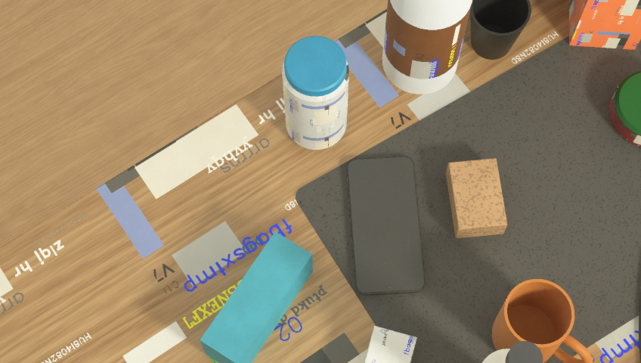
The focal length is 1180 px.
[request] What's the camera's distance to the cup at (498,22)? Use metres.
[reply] approx. 1.39 m
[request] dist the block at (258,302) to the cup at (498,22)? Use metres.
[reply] approx. 0.45 m
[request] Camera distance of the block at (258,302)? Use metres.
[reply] approx. 1.21 m
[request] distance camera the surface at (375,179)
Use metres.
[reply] approx. 1.32 m
